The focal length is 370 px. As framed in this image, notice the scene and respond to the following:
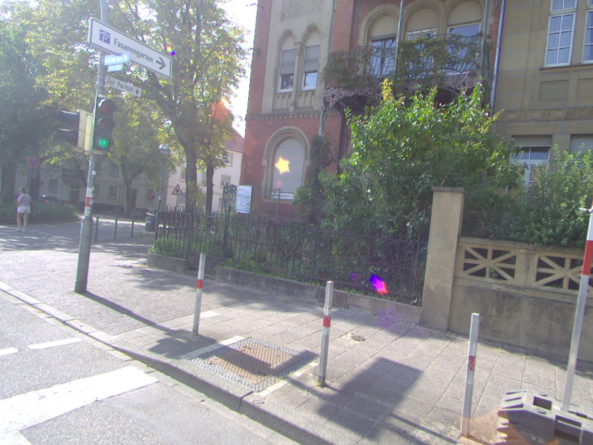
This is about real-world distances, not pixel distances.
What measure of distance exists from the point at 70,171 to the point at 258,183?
1857 inches

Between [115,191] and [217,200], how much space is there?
14877mm

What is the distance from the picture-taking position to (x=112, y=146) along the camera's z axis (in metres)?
6.05

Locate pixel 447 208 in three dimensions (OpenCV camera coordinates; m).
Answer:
(2.25, -0.20, 5.33)

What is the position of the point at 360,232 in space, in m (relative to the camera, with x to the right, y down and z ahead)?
(1.16, 0.17, 6.56)

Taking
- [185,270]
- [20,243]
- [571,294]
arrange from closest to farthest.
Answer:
1. [571,294]
2. [185,270]
3. [20,243]

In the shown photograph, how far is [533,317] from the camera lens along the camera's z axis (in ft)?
15.5

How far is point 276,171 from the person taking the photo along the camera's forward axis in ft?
47.5

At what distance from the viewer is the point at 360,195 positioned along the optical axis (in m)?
6.67

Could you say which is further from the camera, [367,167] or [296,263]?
[296,263]

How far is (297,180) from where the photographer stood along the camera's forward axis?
45.6 ft

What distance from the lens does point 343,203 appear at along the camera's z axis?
22.5 ft

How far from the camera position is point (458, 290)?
5221mm

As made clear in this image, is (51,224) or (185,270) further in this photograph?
(51,224)

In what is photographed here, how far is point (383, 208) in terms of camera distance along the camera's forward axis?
245 inches

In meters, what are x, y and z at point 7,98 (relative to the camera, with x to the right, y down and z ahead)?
(-14.33, -5.93, 19.14)

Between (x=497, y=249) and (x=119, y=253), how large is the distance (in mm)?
10098

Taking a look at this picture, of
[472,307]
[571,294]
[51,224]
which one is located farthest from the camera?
[51,224]

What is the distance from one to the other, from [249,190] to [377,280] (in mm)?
6976

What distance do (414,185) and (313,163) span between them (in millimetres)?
5380

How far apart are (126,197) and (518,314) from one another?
52085 mm

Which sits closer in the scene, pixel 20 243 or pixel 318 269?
pixel 318 269

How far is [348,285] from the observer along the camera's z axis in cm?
636
